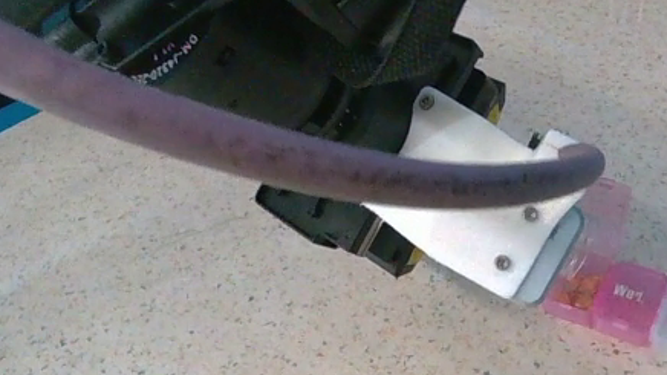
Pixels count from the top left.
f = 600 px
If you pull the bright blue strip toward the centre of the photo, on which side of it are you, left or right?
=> Right
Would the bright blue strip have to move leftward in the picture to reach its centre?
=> No
